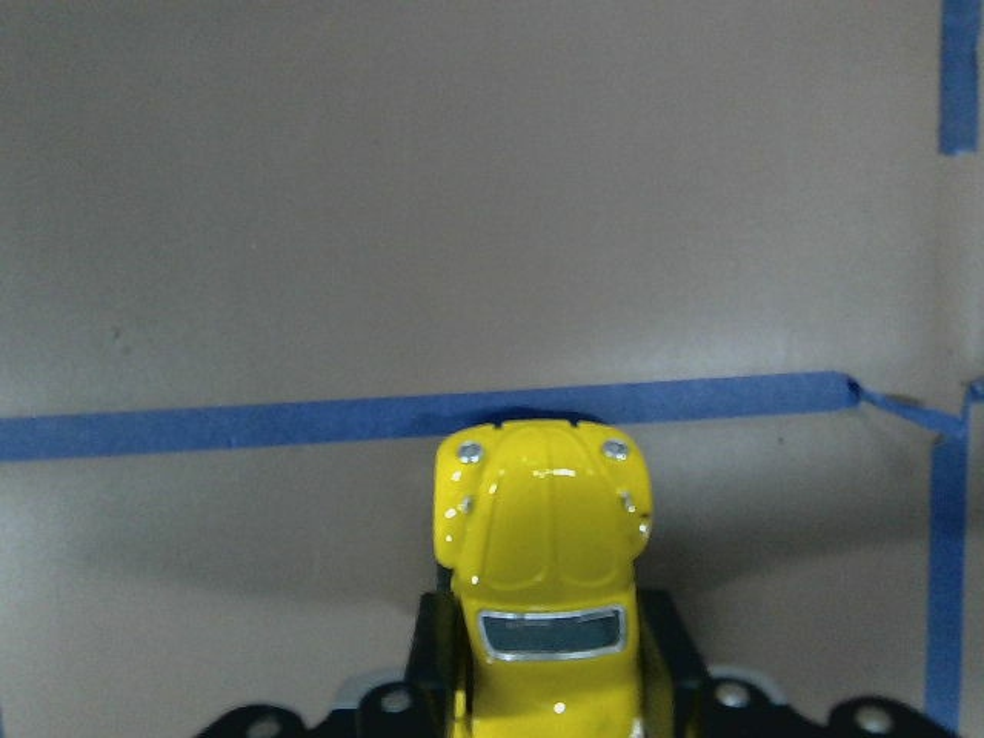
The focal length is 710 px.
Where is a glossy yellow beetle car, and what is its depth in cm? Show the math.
Position in the image: (541, 500)
Edge pixels: (452, 578), (634, 578)
Span in the image = 634 - 452 = 182 px
True span ≈ 3.7 cm
Distance = focal length * true span / span in the image = 710 * 3.7 / 182 = 14.4 cm
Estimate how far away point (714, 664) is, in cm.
18.5
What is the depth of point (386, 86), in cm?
16.2
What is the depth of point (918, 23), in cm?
17.1
